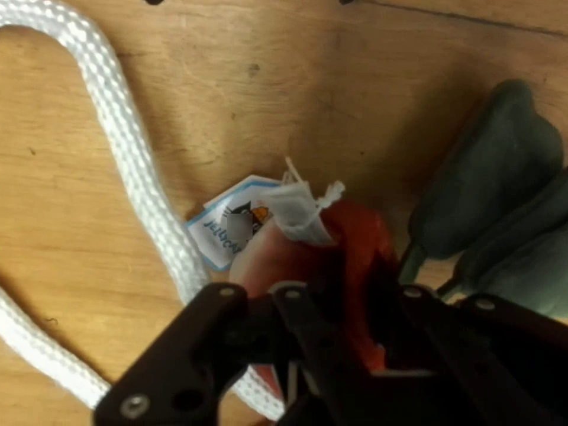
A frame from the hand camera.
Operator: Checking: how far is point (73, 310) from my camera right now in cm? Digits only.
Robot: 20.3
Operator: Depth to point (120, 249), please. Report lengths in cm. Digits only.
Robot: 19.7
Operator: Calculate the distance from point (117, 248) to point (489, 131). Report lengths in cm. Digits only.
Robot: 16.5
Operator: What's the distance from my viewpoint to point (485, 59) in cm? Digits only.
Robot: 18.9
